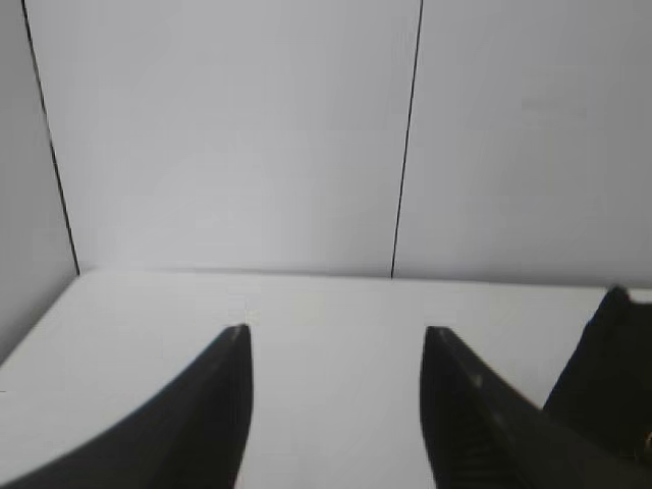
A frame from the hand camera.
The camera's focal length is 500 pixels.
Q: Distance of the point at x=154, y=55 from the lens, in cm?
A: 49.9cm
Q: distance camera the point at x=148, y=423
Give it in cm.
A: 7.7cm
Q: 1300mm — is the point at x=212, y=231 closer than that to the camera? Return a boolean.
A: true
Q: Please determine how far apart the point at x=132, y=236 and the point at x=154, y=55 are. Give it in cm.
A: 21.1cm
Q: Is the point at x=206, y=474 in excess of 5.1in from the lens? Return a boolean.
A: false
